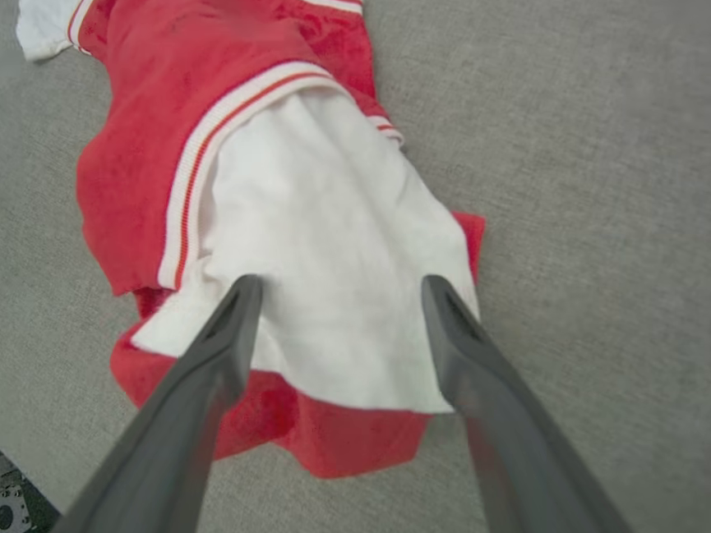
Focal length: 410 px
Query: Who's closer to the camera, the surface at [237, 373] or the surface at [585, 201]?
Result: The surface at [237, 373]
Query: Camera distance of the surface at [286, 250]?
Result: 11.1 cm
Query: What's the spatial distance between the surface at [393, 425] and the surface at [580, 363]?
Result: 7.4 cm
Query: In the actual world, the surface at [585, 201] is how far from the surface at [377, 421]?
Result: 11.9 cm
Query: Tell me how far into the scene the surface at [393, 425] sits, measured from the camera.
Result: 13.0 cm
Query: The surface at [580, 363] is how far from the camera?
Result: 15.0 cm
